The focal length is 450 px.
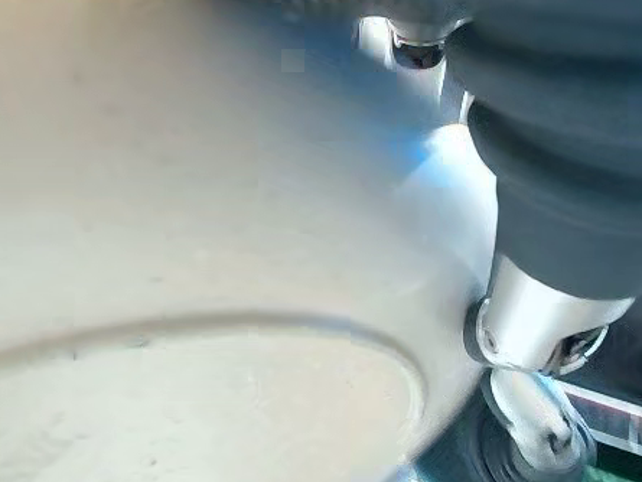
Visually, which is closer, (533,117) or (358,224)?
(533,117)

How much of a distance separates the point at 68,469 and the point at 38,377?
0.107ft

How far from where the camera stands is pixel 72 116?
8.5 cm

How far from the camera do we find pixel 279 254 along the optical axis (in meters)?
0.107

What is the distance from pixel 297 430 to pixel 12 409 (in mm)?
76

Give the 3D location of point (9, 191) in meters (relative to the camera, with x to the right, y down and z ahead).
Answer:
(-0.053, -0.009, 0.083)

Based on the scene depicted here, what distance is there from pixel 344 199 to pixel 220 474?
94 millimetres

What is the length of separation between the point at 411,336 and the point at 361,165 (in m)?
0.053

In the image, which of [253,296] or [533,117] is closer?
[533,117]

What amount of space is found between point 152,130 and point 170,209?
0.016 metres

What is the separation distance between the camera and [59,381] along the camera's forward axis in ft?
0.321

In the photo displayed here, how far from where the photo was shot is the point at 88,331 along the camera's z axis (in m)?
0.094

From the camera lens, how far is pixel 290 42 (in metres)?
0.096

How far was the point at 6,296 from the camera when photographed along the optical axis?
0.087m

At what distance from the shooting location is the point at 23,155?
0.273 ft

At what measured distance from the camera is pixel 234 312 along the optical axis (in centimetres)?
10.6

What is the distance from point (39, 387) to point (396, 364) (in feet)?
0.287

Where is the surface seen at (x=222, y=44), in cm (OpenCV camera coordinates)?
(-1.9, -3.9, 9.2)

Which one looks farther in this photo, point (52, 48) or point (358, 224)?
point (358, 224)

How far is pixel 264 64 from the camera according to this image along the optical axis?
96 mm

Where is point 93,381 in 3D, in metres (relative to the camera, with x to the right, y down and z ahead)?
(-0.048, 0.030, 0.101)
